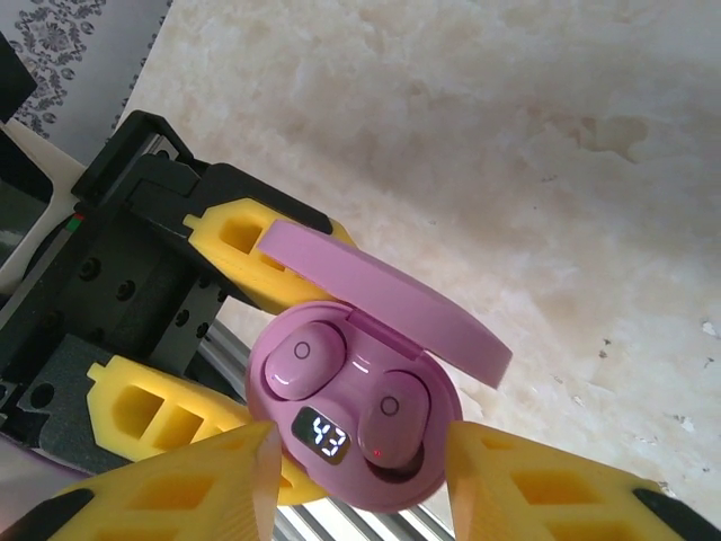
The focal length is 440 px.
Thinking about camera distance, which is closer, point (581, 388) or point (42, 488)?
point (581, 388)

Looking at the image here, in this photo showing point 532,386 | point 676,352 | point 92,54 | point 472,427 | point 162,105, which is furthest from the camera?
point 92,54

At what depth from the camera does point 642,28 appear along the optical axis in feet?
0.912

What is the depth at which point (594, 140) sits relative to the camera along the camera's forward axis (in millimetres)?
284

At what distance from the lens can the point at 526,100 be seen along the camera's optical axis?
308mm

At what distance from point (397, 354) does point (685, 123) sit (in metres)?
0.264

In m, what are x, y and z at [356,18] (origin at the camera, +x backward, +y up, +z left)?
(-0.388, 0.227, 0.004)

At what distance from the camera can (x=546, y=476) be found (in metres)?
0.071

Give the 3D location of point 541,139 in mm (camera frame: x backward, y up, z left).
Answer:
(-300, 93, -123)

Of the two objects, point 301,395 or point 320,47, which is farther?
point 320,47

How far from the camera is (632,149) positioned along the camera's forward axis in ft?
0.895

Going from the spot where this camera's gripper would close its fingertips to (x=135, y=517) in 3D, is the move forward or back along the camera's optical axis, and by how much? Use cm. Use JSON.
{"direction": "back", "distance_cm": 3.5}

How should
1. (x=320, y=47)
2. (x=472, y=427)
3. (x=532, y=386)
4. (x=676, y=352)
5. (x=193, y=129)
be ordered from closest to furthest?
1. (x=472, y=427)
2. (x=676, y=352)
3. (x=532, y=386)
4. (x=320, y=47)
5. (x=193, y=129)

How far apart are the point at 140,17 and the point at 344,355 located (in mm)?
641

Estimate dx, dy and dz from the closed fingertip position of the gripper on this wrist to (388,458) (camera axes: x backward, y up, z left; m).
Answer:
(-0.004, -0.005, -0.005)

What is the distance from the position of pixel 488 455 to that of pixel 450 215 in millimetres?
265

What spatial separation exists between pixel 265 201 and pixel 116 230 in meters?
0.042

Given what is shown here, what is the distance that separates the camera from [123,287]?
13.3cm

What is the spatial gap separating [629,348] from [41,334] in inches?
11.20

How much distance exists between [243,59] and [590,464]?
48.3 centimetres

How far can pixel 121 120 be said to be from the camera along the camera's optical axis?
540 mm

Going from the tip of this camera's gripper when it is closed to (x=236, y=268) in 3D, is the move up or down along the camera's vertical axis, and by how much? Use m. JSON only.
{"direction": "up", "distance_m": 0.037}

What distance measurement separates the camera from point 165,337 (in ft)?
0.485

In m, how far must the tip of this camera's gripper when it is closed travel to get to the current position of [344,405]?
0.014

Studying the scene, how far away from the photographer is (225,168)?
125mm

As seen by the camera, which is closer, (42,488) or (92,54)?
(42,488)

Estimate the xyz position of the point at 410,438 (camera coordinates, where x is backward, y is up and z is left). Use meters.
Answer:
(-0.098, -0.036, -0.011)
